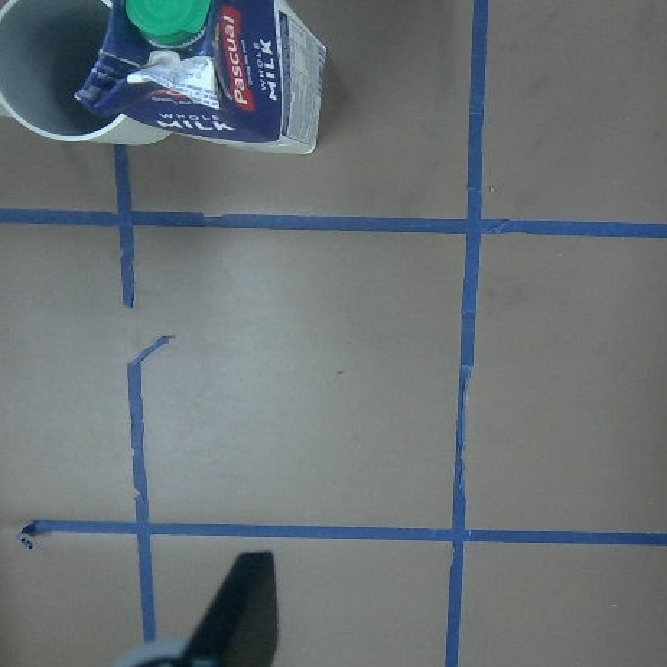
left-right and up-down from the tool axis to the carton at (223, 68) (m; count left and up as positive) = (+0.096, +0.151)
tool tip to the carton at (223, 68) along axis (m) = 0.129
